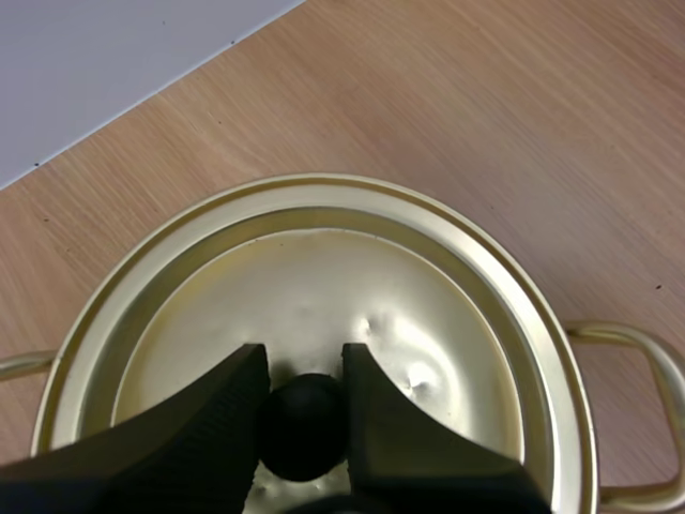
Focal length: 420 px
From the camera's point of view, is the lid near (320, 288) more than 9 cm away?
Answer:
Yes.
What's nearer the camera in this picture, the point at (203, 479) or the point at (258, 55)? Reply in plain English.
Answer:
Of the point at (203, 479) and the point at (258, 55), the camera is closer to the point at (203, 479).
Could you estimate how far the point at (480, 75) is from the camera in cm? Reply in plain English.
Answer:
Seen from the camera, the point at (480, 75) lies at a depth of 25.0 cm.
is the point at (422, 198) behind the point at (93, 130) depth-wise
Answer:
No.
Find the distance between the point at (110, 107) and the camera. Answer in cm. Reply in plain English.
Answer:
The point at (110, 107) sits 24.9 cm from the camera.
